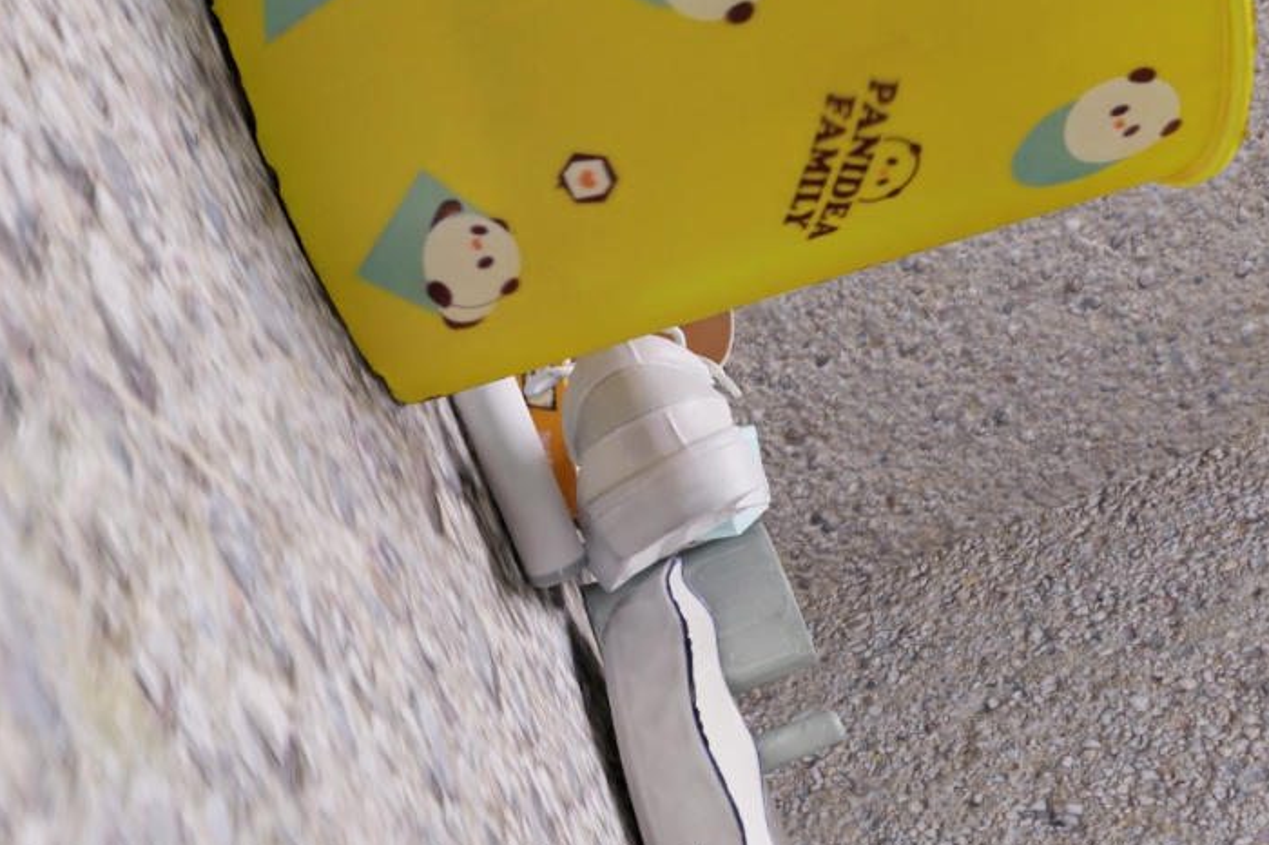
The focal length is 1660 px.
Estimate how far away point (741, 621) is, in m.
0.837
